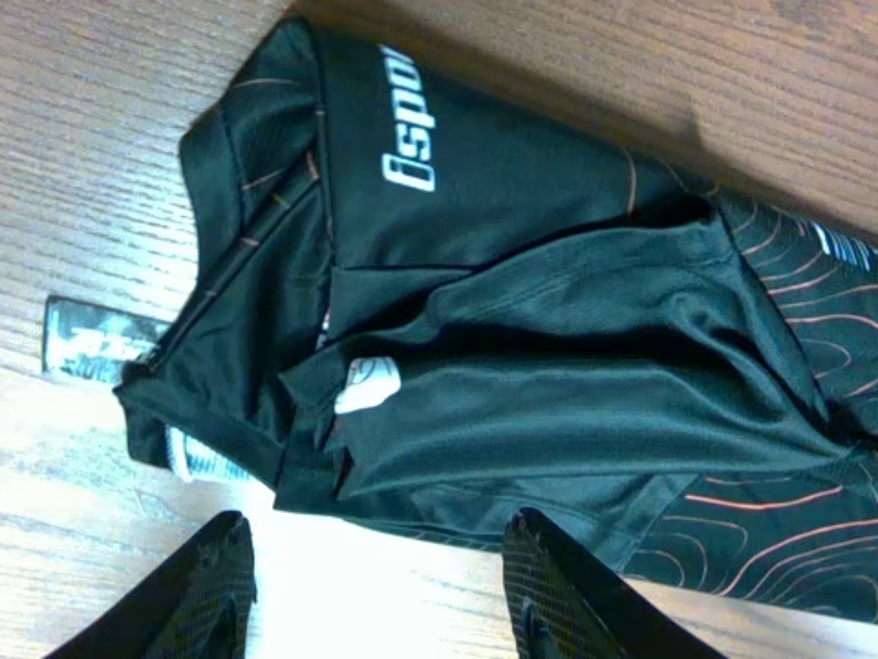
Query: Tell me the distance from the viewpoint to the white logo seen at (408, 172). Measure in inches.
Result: 6.4 in
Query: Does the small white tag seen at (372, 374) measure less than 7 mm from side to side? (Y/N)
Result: N
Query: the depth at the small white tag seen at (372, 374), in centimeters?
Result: 18.7 cm
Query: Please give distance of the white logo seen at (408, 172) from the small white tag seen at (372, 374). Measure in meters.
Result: 0.062 m
